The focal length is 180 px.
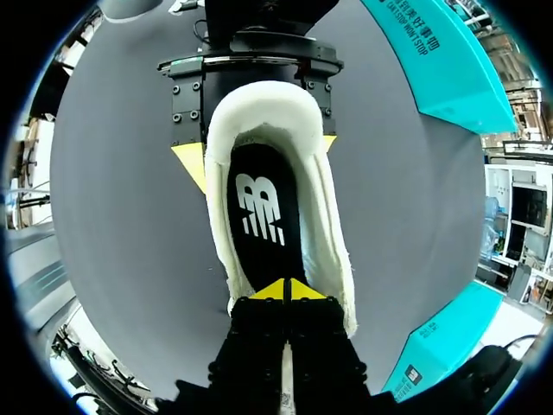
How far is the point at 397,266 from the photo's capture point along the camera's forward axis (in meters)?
0.210

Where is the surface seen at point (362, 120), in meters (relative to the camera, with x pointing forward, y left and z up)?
(0.174, -0.084, 0.104)

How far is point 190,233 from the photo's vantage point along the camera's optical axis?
0.527ft

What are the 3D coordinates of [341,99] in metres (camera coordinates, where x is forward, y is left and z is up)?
(0.167, -0.059, 0.125)

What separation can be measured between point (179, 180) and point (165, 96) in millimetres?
101

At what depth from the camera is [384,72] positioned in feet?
0.559

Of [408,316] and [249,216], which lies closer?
[249,216]

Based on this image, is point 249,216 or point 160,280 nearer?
point 249,216

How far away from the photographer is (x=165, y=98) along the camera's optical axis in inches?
5.27

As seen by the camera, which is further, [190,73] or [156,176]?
[156,176]

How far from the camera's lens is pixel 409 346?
24.4cm

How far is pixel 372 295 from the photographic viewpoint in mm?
210

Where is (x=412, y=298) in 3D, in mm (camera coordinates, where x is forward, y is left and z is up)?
(231, -211, -146)

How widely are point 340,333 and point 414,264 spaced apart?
22.7 cm

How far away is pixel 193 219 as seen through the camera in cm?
15.9

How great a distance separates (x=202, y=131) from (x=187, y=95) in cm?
2.8

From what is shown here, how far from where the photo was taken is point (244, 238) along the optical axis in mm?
132

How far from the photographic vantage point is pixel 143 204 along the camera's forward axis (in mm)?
147

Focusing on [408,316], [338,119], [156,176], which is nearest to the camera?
[156,176]

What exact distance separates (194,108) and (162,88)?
0.121 m

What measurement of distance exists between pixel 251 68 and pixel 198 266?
0.217 m

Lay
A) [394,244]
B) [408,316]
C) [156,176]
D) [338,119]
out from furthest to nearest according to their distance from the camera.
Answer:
[408,316]
[394,244]
[338,119]
[156,176]

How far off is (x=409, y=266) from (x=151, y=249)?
0.334m
